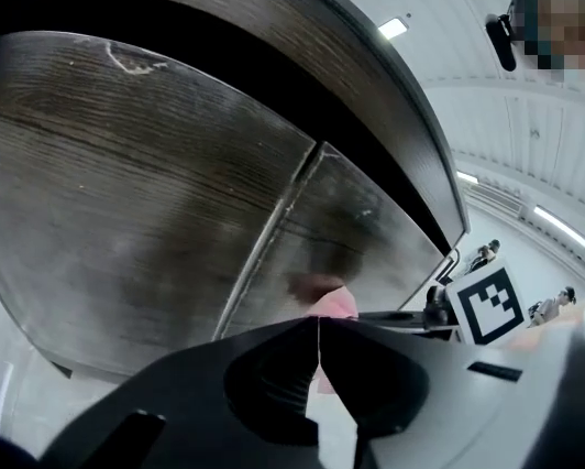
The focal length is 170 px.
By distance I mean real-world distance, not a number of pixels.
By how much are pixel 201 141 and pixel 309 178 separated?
7.2cm

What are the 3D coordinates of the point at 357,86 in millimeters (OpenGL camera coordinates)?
(39, 96, -82)

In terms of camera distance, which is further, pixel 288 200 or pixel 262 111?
pixel 288 200

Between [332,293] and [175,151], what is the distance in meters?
0.19

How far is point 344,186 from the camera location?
0.12 metres

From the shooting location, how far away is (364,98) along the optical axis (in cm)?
8.7

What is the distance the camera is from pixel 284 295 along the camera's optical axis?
171 mm

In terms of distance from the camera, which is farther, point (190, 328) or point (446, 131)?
point (446, 131)

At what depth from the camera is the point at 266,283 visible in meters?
0.15

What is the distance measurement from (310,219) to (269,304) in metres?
0.10

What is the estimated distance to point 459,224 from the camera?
0.22 m

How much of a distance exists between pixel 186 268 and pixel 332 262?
0.13 m

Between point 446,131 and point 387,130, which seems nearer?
point 387,130

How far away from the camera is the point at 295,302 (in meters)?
0.18

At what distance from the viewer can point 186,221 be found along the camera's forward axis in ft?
0.34

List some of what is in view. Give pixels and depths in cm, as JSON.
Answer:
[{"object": "doors", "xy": [272, 232], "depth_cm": 12.8}]

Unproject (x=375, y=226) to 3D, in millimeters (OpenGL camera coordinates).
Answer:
(85, 9, -158)

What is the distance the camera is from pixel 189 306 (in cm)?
14.0
